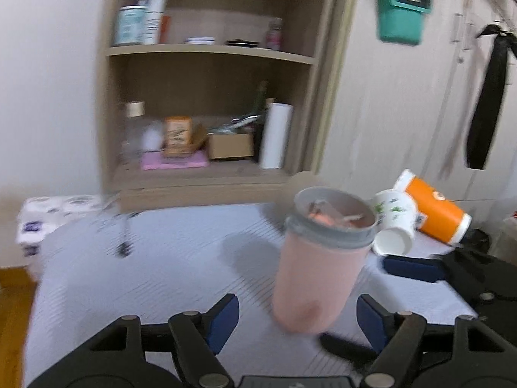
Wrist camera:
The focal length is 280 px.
From the camera's view, the orange cup at (441, 219) is on which side of the pink cup at (324, 255): left or right?
Answer:
Right.
With zero at the image's left edge, would a horizontal ruler reading at the orange cup at (441, 219) exceed one at the pink cup at (324, 255)?
Answer:
Yes.
Leaving out the nearer of the pink cup at (324, 255) and the orange cup at (441, 219) to the camera, is the orange cup at (441, 219) the one left?
Answer:
Yes.
